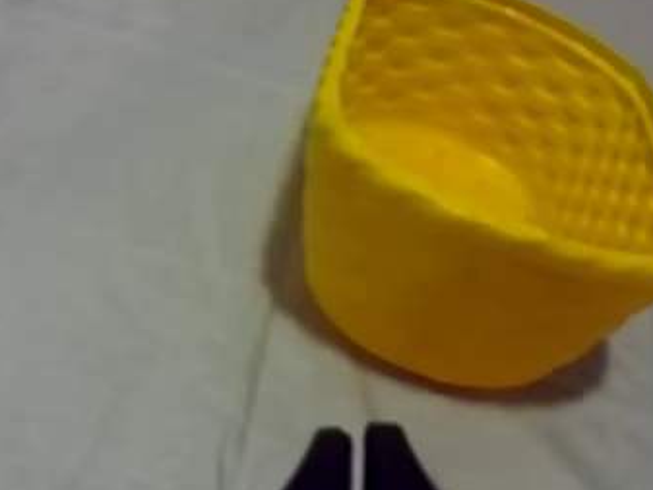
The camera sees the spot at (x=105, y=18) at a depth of forty-nine centimetres.
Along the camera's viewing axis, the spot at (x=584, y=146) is forty-one centimetres out.
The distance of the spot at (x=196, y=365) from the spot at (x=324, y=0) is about thirty-six centimetres.
